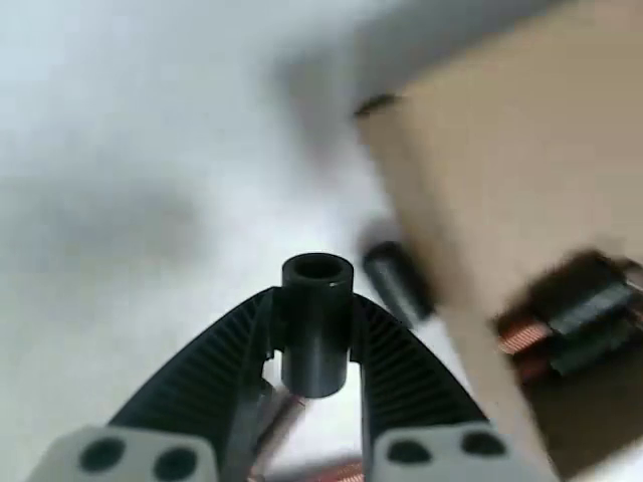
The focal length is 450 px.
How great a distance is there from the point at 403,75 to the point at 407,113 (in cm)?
4.7

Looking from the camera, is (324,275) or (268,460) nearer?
(324,275)

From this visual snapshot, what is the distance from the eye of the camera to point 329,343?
0.418 ft

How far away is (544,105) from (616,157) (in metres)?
0.040

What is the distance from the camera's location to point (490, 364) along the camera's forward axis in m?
0.159

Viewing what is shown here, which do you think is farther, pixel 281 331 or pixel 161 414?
pixel 281 331

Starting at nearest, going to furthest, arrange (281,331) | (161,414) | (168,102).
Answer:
1. (161,414)
2. (281,331)
3. (168,102)

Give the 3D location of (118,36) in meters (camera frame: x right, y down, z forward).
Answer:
(-0.071, -0.069, 0.152)

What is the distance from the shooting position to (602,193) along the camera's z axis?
191 mm

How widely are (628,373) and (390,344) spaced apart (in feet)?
0.420

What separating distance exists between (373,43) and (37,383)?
178 mm

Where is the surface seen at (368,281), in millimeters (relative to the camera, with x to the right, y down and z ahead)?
(16, 16, 183)

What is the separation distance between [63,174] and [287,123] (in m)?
0.080

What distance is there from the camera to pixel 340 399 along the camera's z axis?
0.620 feet

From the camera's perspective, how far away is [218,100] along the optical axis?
6.38 inches

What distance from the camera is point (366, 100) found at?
17.1cm

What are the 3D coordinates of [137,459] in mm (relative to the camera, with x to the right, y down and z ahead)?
(-30, 34, 71)

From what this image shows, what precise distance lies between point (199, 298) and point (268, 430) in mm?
58

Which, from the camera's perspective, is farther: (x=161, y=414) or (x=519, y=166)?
(x=519, y=166)

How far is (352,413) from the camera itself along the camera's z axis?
191 mm

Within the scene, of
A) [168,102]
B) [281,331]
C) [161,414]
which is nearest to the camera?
[161,414]

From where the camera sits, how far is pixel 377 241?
0.594ft

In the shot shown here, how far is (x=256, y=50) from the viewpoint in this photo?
161 millimetres
